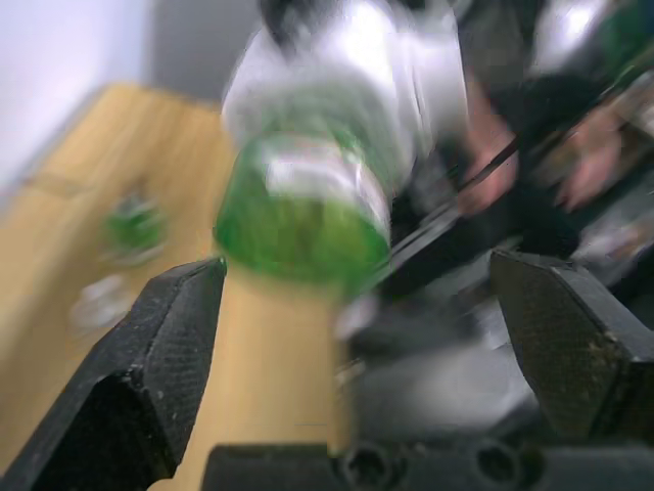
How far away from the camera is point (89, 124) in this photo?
1.388ft

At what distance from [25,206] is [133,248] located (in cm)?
10.0

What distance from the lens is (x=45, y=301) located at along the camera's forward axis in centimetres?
27.5

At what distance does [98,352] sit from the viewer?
63 millimetres

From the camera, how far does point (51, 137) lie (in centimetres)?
37.1

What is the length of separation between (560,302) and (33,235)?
35.7cm

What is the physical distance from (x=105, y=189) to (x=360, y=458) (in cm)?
37.9

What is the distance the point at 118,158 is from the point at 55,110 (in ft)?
0.21

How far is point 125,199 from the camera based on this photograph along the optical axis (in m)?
0.36

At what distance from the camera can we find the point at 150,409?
0.06 metres

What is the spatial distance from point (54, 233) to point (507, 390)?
1.327 ft

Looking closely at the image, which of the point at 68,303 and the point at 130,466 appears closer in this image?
the point at 130,466

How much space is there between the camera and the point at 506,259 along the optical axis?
0.10 m

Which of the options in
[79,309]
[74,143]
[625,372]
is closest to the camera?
[625,372]

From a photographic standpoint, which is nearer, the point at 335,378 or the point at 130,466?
the point at 130,466

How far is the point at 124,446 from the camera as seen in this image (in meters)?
0.06

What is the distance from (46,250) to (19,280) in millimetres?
32

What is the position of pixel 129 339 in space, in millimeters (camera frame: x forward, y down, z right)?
(65, 16, -32)

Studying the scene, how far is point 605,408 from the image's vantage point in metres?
0.07

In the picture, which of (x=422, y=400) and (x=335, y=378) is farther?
(x=422, y=400)

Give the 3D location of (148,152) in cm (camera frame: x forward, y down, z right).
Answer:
(41.9, -9.2, -18.4)

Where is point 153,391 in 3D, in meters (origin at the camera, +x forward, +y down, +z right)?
(0.063, 0.023, -0.027)

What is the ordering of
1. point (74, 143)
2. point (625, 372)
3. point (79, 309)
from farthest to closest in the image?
point (74, 143) → point (79, 309) → point (625, 372)
